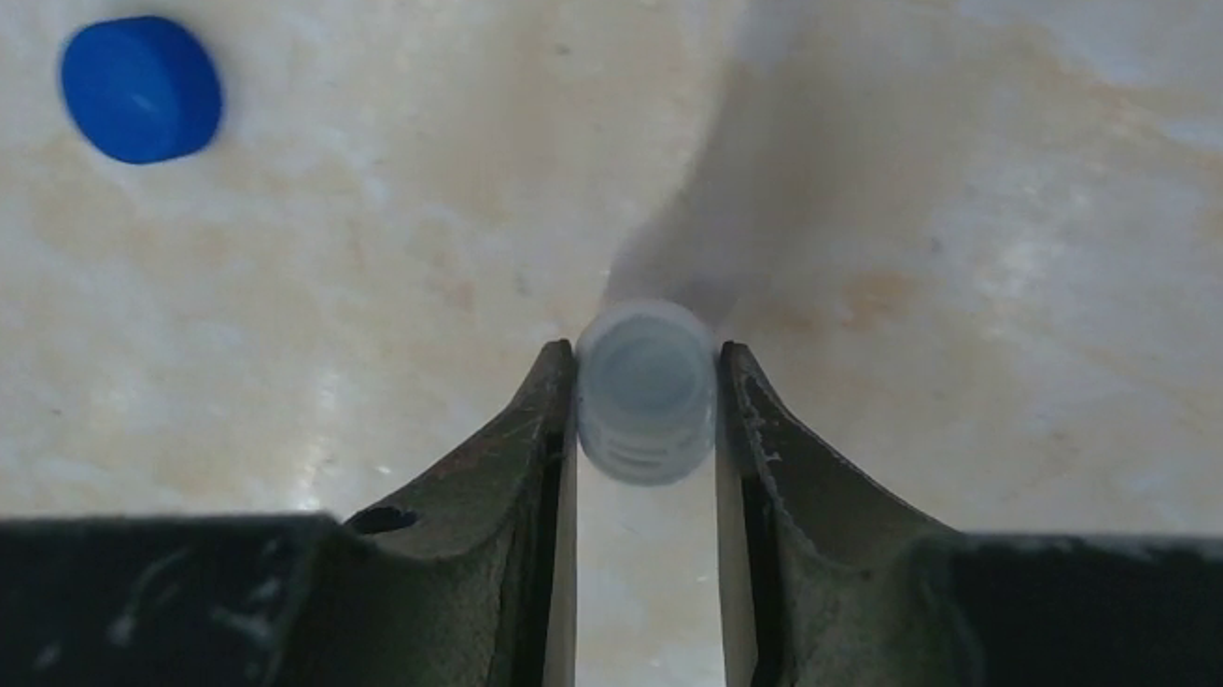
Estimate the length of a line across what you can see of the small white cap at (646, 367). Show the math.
Real size ≈ 3.4 cm
Endpoints: (646, 301), (646, 486)
Apparent size = 486 − 301 = 185 px
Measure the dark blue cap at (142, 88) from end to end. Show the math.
Real size ≈ 3.1 cm
Endpoints: (68, 107), (217, 70)
Apparent size = √((217 − 68)² + (107 − 70)²) = 154 px
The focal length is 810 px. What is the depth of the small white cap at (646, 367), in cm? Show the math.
Depth = focal length × real size / apparent size = 810 × 3.4 / 185 = 14.9 cm
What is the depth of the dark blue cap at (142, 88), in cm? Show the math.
Depth = focal length × real size / apparent size = 810 × 3.1 / 154 = 16.3 cm
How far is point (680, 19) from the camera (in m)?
0.14
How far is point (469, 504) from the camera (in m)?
0.08
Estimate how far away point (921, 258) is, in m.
0.15
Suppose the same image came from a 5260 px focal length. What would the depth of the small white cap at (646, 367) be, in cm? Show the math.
Depth = focal length × real size / apparent size = 5260 × 3.4 / 185 = 96.7 cm
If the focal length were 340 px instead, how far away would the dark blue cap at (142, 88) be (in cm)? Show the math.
Depth = focal length × real size / apparent size = 340 × 3.1 / 154 = 6.8 cm
